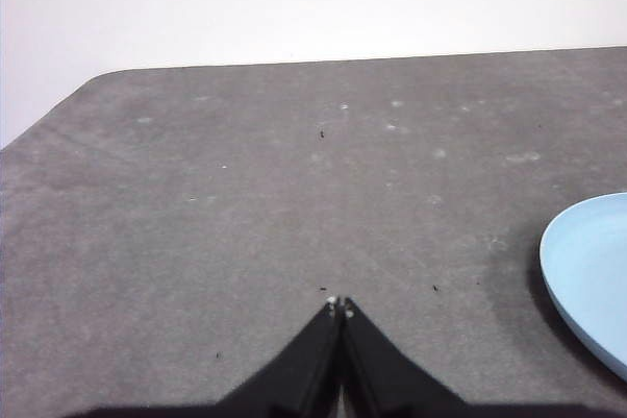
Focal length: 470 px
Taken left-right from the claw, the plate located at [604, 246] is located 182 millimeters right.
Measured from the camera, the plate is 329 millimeters away.
